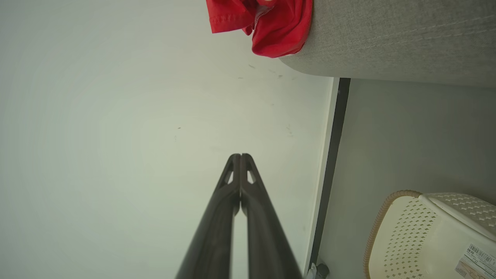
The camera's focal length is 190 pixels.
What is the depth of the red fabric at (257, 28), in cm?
23.7
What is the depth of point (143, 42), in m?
0.506
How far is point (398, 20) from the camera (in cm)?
13.7
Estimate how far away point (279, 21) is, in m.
0.248
